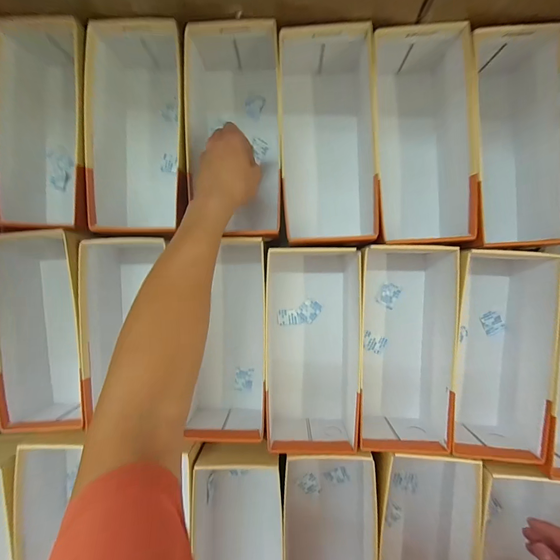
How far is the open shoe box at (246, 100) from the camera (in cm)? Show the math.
Edges: (227, 19), (233, 235)
Real span: about 31.6 cm
Apparent span = sqrt((233 - 227)^2 + (235 - 19)^2) = 216 px
Focal length: about 310 px
Distance = focal length * real span / apparent span = 310 * 31.6 / 216 = 45.4 cm
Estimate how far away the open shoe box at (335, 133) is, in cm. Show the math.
Edges: (324, 25), (332, 244)
Real span: about 32.1 cm
Apparent span = sqrt((332 - 324)^2 + (244 - 25)^2) = 219 px
Distance = focal length * real span / apparent span = 310 * 32.1 / 219 = 45.4 cm
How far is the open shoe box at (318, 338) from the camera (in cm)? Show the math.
Edges: (313, 247), (313, 454)
Real span: about 30.7 cm
Apparent span = 454 - 247 = 207 px
Distance = focal length * real span / apparent span = 310 * 30.7 / 207 = 46.0 cm
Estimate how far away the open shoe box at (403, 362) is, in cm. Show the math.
Edges: (412, 245), (408, 453)
Real span: about 30.4 cm
Apparent span = sqrt((412 - 408)^2 + (453 - 245)^2) = 208 px
Distance = focal length * real span / apparent span = 310 * 30.4 / 208 = 45.3 cm
